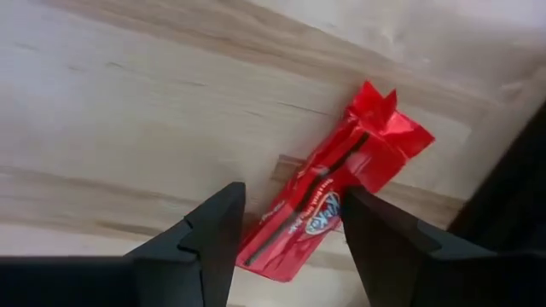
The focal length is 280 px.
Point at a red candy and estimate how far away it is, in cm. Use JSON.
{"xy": [336, 192], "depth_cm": 10.2}
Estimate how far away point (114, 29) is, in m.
0.077
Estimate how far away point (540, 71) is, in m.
0.102
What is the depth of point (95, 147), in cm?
9.2
